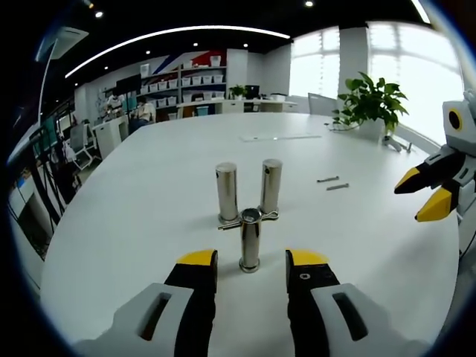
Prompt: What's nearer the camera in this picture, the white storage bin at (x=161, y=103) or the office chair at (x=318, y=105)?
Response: Looks like the office chair.

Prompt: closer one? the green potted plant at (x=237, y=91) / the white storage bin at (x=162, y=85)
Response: It looks like the green potted plant is nearer.

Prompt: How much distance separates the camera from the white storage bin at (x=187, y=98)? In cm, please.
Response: The white storage bin at (x=187, y=98) sits about 418.9 cm away.

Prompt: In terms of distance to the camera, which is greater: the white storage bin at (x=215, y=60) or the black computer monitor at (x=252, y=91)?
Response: I'd go with the white storage bin.

